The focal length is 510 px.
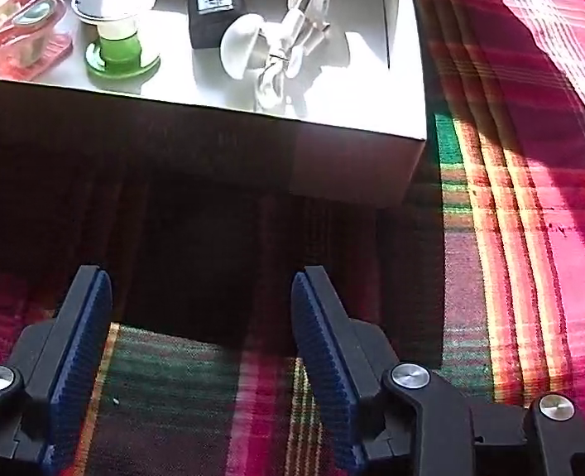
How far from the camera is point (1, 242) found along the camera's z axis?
0.149 meters

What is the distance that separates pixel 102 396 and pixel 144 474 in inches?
1.00

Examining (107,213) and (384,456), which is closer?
(384,456)

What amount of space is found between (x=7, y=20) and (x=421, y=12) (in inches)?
7.91

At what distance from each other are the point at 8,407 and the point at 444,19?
249mm

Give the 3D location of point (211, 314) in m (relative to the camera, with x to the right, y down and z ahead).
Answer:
(-0.023, 0.022, 0.147)

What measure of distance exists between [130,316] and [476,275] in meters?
0.110

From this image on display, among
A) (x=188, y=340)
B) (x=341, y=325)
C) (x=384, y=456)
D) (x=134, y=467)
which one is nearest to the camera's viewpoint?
(x=384, y=456)

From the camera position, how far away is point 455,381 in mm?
142

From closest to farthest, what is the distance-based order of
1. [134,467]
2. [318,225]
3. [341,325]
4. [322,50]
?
1. [341,325]
2. [134,467]
3. [318,225]
4. [322,50]

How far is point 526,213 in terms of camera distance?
0.579 ft

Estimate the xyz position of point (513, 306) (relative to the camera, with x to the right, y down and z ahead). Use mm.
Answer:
(73, 25, 157)

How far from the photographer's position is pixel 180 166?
16.1cm

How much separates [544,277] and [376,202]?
6.7cm

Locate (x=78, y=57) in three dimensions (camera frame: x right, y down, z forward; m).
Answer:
(-0.092, -0.077, 0.196)

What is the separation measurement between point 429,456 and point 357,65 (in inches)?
6.77

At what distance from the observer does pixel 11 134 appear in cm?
15.9

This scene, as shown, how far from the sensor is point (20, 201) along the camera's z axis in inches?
6.22

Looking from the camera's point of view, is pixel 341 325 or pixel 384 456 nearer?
pixel 384 456

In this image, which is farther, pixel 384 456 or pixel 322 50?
pixel 322 50

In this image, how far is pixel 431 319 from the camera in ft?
0.501

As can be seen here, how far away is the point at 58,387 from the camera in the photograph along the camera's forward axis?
7.7 cm

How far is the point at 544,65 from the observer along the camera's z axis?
0.227 m
